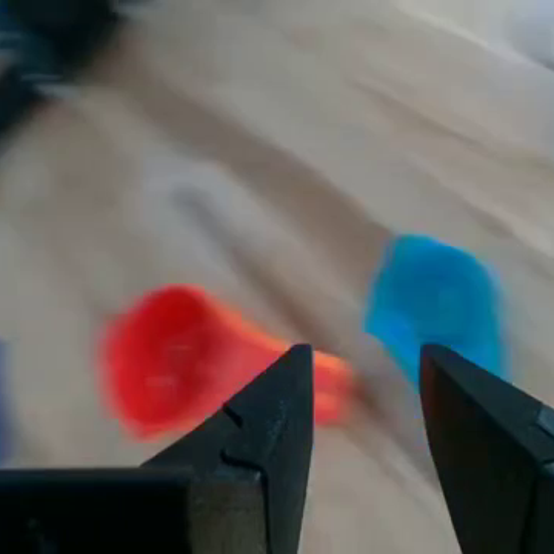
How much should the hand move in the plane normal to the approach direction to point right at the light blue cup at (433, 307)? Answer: Move the gripper 4.8 cm right and 5.3 cm down.
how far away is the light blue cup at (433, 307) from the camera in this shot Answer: Maybe 26.9 cm.
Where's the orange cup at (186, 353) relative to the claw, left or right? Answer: Confirmed: left.
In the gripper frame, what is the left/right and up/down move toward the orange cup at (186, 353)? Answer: The in-plane displacement from the gripper axis to the orange cup at (186, 353) amounts to 9.7 cm left and 9.7 cm down.
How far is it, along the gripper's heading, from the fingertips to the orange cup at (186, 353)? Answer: Close to 17.9 cm.
